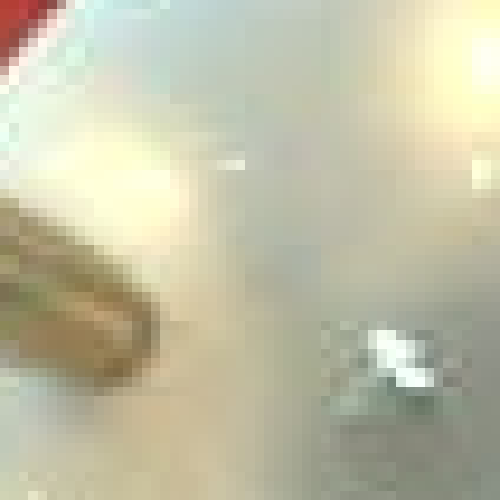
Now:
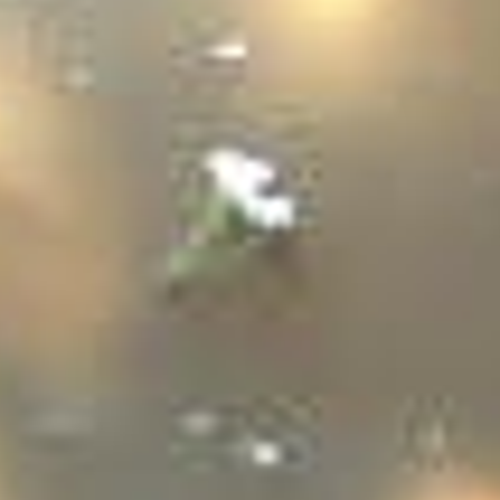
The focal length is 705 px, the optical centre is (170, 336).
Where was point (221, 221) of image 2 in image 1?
[380, 381]
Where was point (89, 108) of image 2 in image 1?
[289, 290]
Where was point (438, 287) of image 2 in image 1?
out of view
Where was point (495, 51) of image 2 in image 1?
out of view
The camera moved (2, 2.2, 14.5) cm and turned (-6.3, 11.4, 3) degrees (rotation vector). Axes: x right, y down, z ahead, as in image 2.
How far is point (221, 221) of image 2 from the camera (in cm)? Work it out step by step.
Match in image 1: (380, 381)
Lens distortion: small
With the camera's turn undone = (380, 381) rotated by (6.3, -11.4, -3) degrees = (234, 296)
Shift in y = 296 - 221 = 75 px
Pixels from centre = 296 - 336 = -40 px
Depth = (focal length * move down - pixels from centre * move ahead) / shift = (705 * 2.2 - (-40) * 14.5) / 75 = (1551 - (-580)) / 75 = 2131 / 75 = 28.4 cm
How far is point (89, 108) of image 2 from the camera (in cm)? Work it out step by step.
Match in image 1: (289, 290)
Lens distortion: too large to triangulate
Estimated depth: about 31.5 cm
